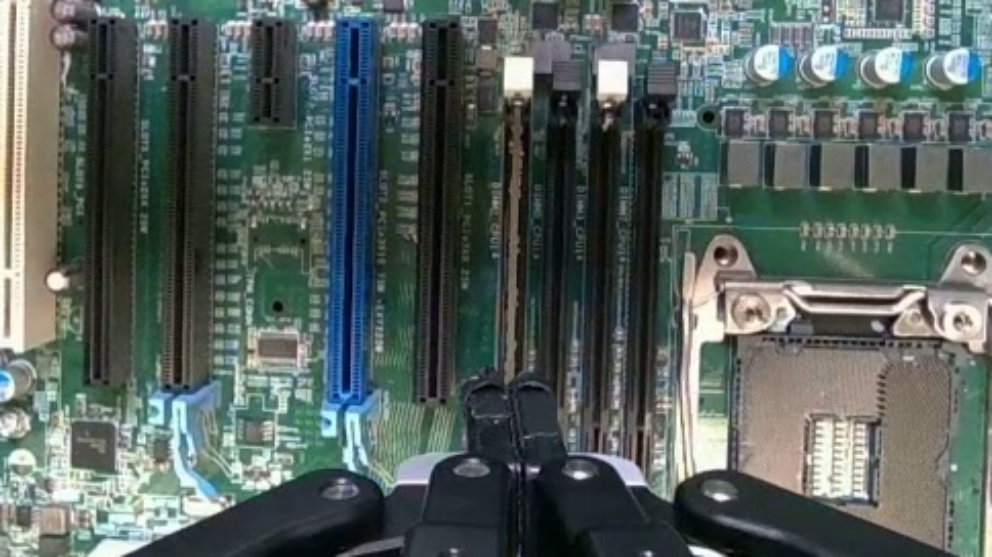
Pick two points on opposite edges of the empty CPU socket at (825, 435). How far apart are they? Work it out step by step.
Real span ≈ 5.0 cm
Endpoints: (730, 431), (949, 441)
Apparent span = √((949 - 730)² + (441 - 431)²) = 219 px
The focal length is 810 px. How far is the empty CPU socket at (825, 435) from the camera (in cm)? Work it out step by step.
Depth = focal length × real span / apparent span = 810 × 5.0 / 219 = 18.5 cm
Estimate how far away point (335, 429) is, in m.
0.183
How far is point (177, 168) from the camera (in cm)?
19.2
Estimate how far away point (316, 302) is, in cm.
20.0
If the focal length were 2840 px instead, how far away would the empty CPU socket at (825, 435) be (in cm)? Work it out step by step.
Depth = focal length × real span / apparent span = 2840 × 5.0 / 219 = 64.8 cm
